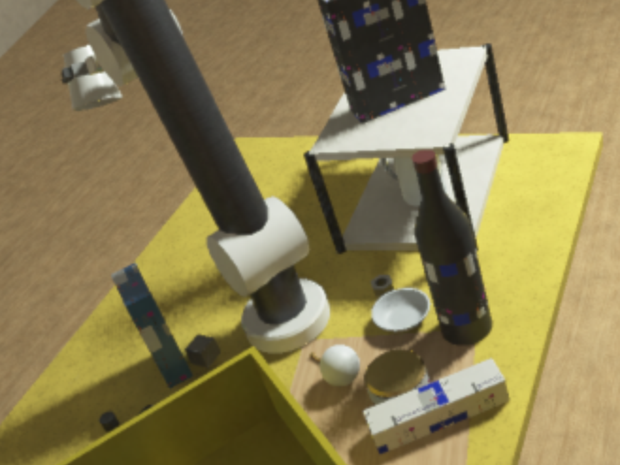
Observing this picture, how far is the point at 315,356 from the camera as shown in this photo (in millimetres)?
1291

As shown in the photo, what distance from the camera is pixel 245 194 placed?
1.224 m

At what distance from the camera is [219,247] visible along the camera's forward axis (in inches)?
48.90

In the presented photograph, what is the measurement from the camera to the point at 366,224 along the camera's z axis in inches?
58.98

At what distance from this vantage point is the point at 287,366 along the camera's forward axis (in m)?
1.303

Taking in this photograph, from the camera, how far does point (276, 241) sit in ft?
4.083

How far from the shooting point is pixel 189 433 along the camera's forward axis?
117.5cm

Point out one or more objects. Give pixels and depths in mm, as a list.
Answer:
- cup (89, 85): 1513 mm
- box (151, 324): 1272 mm
- bottle (449, 258): 1136 mm

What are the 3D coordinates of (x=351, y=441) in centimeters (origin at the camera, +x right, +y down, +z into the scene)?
(5.5, 27.4, 115.5)

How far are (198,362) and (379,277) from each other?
12.10 inches

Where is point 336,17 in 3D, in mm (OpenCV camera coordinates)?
(40, -324, 1292)

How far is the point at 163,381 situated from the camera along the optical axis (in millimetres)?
1357
